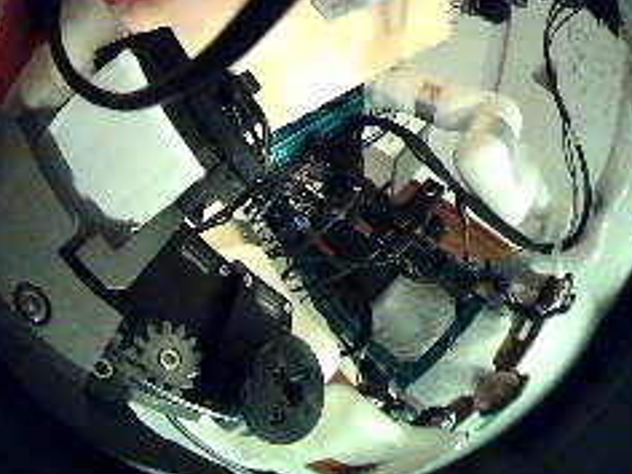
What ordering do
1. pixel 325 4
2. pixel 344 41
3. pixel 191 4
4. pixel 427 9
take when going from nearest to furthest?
pixel 191 4
pixel 325 4
pixel 344 41
pixel 427 9

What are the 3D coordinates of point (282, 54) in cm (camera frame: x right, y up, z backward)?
(-3.8, 21.5, -17.4)

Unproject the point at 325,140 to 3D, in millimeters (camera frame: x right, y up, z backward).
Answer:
(24, 202, -407)

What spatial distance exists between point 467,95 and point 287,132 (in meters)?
0.34

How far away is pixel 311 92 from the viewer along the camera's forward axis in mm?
246

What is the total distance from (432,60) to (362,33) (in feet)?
3.40

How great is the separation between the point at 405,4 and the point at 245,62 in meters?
0.36

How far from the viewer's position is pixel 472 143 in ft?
0.84

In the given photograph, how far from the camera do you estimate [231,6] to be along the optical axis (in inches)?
3.81

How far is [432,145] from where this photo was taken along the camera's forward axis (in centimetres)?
131.9

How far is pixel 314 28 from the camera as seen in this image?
16.3 centimetres

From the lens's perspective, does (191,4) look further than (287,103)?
No

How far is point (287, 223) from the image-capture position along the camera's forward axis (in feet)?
2.15

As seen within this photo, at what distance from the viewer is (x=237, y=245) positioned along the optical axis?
0.23 metres

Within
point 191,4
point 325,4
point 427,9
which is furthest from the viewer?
point 427,9

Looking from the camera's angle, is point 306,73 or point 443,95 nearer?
point 306,73

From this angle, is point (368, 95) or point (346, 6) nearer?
point (346, 6)

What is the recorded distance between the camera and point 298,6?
0.13 metres

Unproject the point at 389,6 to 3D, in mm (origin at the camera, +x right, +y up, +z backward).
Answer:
(157, 370, -186)

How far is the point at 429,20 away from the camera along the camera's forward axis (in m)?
0.26

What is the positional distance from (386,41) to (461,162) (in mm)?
261

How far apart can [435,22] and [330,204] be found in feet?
2.14

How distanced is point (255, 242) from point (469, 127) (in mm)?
378
